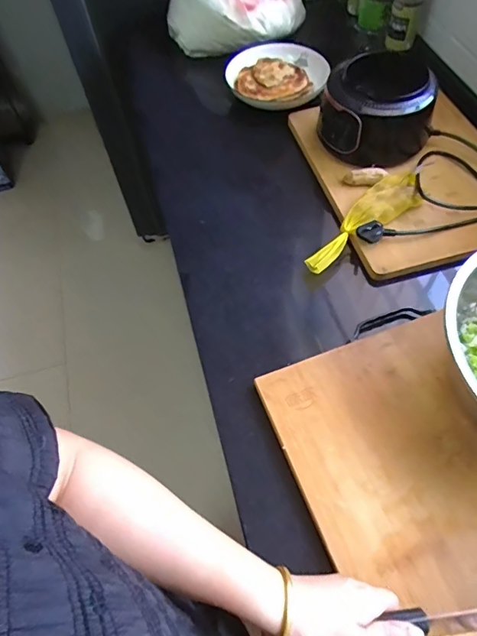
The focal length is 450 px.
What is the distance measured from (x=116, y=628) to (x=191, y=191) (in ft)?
2.130

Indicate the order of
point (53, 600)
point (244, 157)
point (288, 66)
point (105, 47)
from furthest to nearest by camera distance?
point (105, 47), point (288, 66), point (244, 157), point (53, 600)

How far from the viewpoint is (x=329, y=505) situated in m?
0.469

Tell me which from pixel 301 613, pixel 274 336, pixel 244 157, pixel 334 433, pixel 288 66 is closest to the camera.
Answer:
pixel 301 613

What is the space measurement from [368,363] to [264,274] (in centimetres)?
19.7

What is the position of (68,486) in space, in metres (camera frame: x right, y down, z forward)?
(-0.123, 0.122, 0.326)

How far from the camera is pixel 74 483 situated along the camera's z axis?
32.9cm

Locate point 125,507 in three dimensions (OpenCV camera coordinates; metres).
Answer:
(-0.083, 0.140, 0.332)

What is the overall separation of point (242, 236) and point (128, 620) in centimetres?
52.2

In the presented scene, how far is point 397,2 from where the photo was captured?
0.835 m

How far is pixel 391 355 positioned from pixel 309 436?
148mm

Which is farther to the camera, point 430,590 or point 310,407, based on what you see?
point 310,407

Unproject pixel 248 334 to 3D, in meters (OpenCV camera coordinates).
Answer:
(0.014, 0.022, 0.610)

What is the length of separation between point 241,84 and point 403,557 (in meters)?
0.796

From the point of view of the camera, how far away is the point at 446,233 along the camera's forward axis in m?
0.668

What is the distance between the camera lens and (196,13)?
91.4 cm

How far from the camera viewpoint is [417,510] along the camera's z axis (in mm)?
465

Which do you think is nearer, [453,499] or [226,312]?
[453,499]

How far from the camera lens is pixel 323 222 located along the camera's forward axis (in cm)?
68.9

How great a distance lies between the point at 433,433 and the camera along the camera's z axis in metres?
0.506

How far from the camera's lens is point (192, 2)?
908 mm

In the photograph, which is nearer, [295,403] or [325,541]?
[325,541]

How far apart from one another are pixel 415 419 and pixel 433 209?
341 millimetres
